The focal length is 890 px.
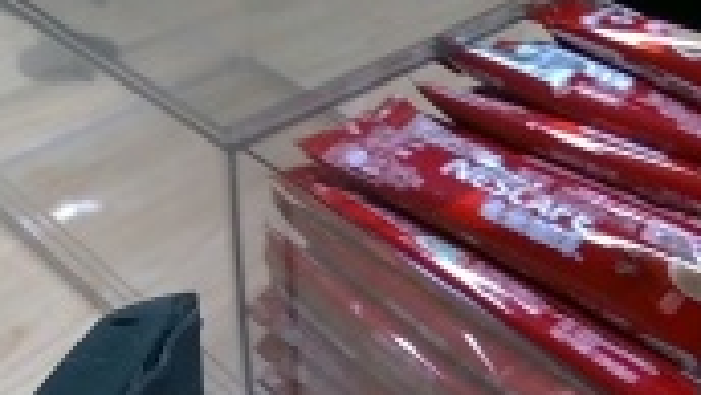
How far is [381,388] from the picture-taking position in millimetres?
222

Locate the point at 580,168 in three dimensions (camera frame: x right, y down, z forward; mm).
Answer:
(60, -7, 232)

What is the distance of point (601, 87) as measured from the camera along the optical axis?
241 millimetres

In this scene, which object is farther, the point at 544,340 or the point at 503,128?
the point at 503,128

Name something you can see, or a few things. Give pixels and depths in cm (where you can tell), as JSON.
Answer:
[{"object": "box wall", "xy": [116, 83], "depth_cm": 23.0}, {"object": "sachets", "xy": [641, 230]}]

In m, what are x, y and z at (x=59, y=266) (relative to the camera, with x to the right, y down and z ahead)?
(-0.106, 0.026, 0.322)

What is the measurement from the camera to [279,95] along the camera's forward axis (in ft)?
1.408

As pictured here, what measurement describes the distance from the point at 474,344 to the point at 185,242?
87 mm

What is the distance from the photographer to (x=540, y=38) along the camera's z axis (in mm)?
267

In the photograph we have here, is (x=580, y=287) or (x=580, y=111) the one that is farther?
(x=580, y=111)

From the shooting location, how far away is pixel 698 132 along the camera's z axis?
0.223 m

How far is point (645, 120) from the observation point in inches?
9.04

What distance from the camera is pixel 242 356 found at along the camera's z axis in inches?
9.61

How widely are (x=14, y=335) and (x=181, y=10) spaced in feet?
0.573

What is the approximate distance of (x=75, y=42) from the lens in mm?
237

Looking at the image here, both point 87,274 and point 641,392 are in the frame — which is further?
point 87,274

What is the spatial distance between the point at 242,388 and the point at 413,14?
171mm
